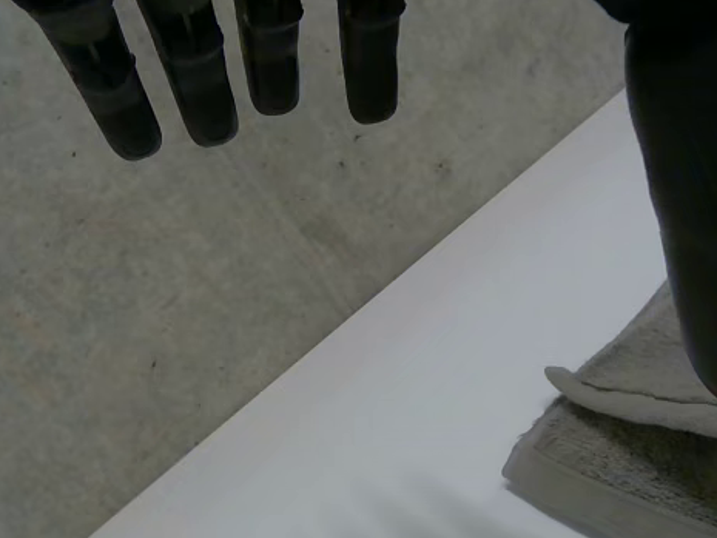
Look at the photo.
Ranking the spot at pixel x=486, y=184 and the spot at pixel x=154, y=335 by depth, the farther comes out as the spot at pixel x=486, y=184.
